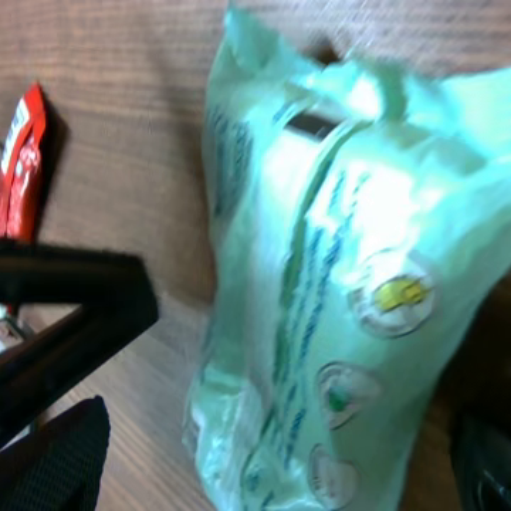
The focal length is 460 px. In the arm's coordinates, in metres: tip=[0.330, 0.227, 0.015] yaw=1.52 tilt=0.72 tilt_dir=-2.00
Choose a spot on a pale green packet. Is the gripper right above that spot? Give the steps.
Pale green packet: at (392, 176)
Going straight down, the gripper lands at: (278, 423)
Offset right in the picture ≈ 0.023 m
Offset up in the picture ≈ 0.051 m
Picture right, in the arm's axes = (cos(yaw), sin(yaw)) = (cos(1.52), sin(1.52)) = (0.051, 0.999)
Picture up, in the arm's axes = (-sin(yaw), cos(yaw)) = (-0.999, 0.051)
Move = offset right × picture right + offset up × picture up = 0.023 × (0.051, 0.999) + 0.051 × (-0.999, 0.051) = (-0.050, 0.026) m
Target = tip + move = (0.330, 0.227) + (-0.050, 0.026) = (0.280, 0.253) m
Distance to move = √((-0.050)² + 0.026²) = 0.056 m
Lined up (within 0.02 m)? 0.056 ≥ 0.02, so no
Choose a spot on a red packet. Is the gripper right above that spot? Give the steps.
Red packet: at (23, 172)
Going straight down, the gripper lands at: (278, 423)
Offset right in the picture ≈ -0.163 m
Offset up in the picture ≈ 0.051 m
Picture right, in the arm's axes = (cos(yaw), sin(yaw)) = (cos(1.52), sin(1.52)) = (0.051, 0.999)
Picture up, in the arm's axes = (-sin(yaw), cos(yaw)) = (-0.999, 0.051)
Move = offset right × picture right + offset up × picture up = -0.163 × (0.051, 0.999) + 0.051 × (-0.999, 0.051) = (-0.059, -0.160) m
Target = tip + move = (0.330, 0.227) + (-0.059, -0.160) = (0.271, 0.067) m
Distance to move = √((-0.059)² + (-0.160)²) = 0.171 m
Lined up (within 0.02 m)? 0.171 ≥ 0.02, so no
